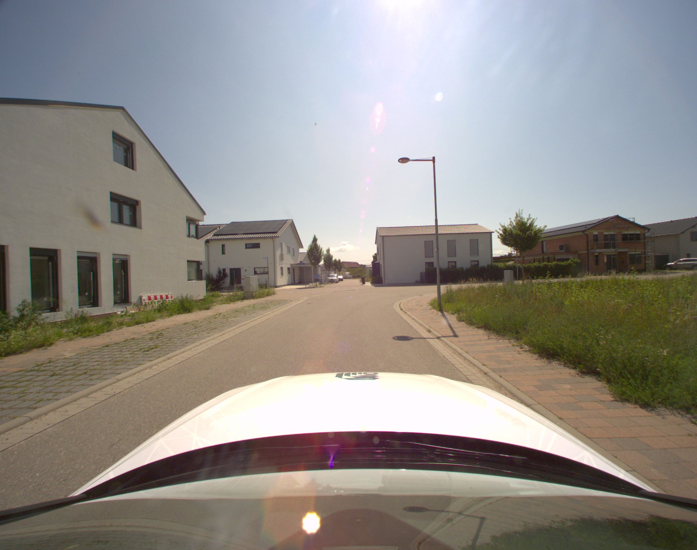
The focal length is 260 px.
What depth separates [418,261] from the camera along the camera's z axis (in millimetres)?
32892

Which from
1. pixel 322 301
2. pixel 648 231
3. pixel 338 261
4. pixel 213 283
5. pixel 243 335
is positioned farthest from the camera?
pixel 338 261

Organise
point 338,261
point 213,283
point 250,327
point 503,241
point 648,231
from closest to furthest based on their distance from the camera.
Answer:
point 250,327 → point 503,241 → point 213,283 → point 648,231 → point 338,261

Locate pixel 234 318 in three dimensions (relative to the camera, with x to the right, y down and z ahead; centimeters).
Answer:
(-418, 157, 913)

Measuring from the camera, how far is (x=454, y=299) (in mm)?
11342

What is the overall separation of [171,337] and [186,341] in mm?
663

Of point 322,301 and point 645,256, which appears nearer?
point 322,301

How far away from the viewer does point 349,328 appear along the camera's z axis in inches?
289

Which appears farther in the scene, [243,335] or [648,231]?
[648,231]

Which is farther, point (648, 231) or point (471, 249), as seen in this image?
point (648, 231)

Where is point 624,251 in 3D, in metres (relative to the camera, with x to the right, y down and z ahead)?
(36.66, -2.94, 35.24)

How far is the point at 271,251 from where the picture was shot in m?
31.1

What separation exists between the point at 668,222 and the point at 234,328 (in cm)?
6374

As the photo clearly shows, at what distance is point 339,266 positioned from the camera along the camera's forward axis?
249 feet

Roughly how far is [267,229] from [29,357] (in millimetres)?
28796

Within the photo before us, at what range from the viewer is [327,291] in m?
23.5

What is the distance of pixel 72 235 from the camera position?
396 inches

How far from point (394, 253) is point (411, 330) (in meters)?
26.4

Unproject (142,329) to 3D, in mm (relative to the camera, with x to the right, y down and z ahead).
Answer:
(-5867, 1546, 7242)

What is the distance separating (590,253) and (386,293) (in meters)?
33.3

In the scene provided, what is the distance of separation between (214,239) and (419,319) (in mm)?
29136

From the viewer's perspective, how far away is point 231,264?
31.3 meters

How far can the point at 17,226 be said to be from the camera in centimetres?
846
